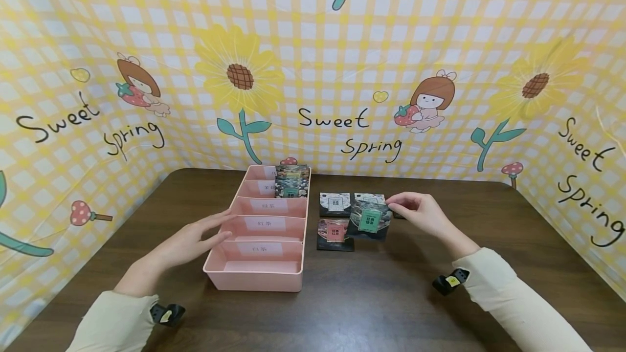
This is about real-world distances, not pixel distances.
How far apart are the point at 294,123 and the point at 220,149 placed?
0.733 ft

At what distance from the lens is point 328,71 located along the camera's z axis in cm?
45.5

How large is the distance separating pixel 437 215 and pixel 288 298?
30.1 centimetres

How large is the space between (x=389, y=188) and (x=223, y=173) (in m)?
0.495

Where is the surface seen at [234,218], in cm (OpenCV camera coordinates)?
(-17.0, 8.9, 45.6)

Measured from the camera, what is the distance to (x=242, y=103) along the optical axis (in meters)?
0.537

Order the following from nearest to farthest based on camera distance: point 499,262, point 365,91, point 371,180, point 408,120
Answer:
1. point 499,262
2. point 365,91
3. point 408,120
4. point 371,180

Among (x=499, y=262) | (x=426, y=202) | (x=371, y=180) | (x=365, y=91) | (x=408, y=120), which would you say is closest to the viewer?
(x=499, y=262)

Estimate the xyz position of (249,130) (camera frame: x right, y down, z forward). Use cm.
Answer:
(-18.4, -12.7, 59.8)

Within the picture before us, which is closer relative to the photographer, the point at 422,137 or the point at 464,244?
the point at 464,244

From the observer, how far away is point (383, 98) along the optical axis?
1.642 feet

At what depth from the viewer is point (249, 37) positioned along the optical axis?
425mm

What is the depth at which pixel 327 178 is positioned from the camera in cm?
72.6

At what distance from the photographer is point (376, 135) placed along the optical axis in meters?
0.584

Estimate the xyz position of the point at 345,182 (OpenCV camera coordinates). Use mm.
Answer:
(66, 19, 693)

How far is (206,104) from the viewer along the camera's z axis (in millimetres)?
541

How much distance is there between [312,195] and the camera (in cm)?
63.1

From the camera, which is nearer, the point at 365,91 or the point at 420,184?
the point at 365,91

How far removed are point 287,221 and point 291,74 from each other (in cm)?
32.0

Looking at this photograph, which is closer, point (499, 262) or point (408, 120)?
point (499, 262)

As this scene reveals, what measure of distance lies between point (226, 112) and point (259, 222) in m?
0.296

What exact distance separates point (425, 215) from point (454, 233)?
52 mm

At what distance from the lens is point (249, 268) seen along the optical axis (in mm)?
454
